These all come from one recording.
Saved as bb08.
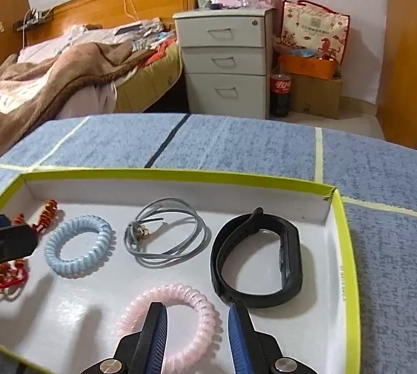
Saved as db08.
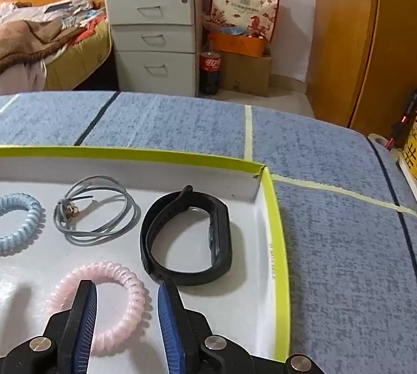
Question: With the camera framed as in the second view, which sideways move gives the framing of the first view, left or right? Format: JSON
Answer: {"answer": "left"}

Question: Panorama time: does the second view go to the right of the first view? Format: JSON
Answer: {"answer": "yes"}

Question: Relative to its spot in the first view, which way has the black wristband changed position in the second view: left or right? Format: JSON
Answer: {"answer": "left"}

